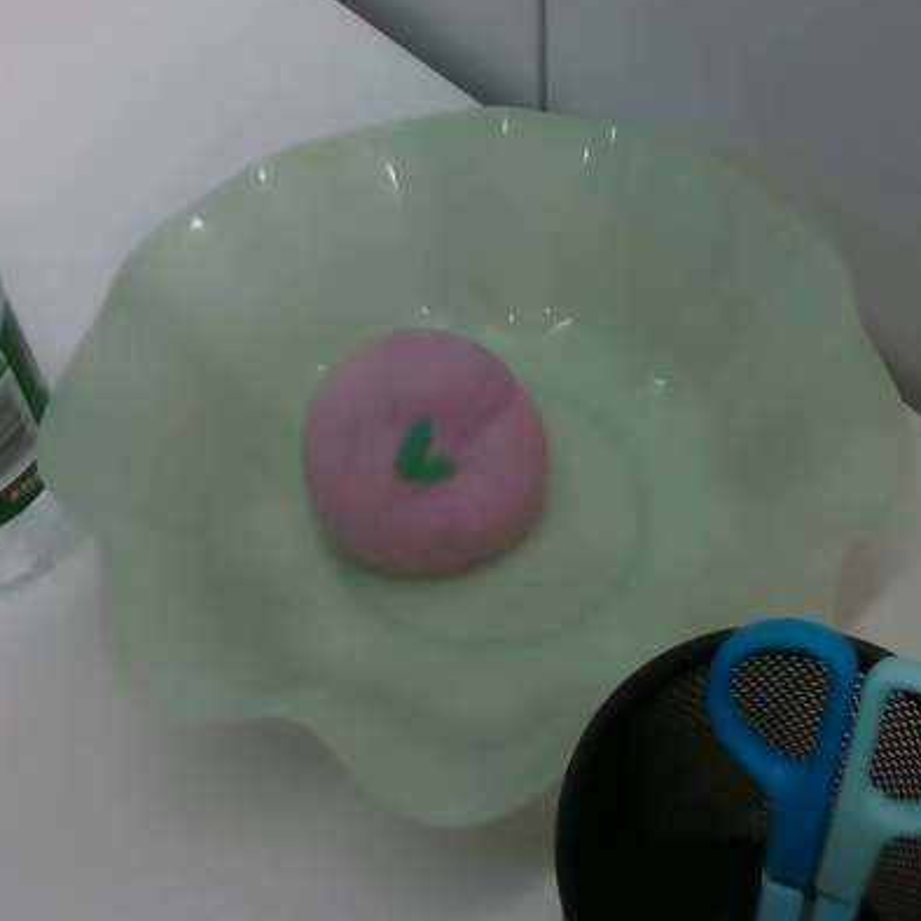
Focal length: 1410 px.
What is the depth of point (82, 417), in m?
0.358
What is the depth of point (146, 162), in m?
0.498
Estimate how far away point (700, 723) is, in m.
0.273
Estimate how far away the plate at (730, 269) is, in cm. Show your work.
Real span ≈ 21.3 cm
Opposite edges: (122, 649), (812, 227)
Span in the image = √((812 − 122)² + (649 − 227)²) = 809 px
Distance from the camera = focal length × real span ÷ span in the image = 1410 × 21.3 ÷ 809 = 37.1 cm
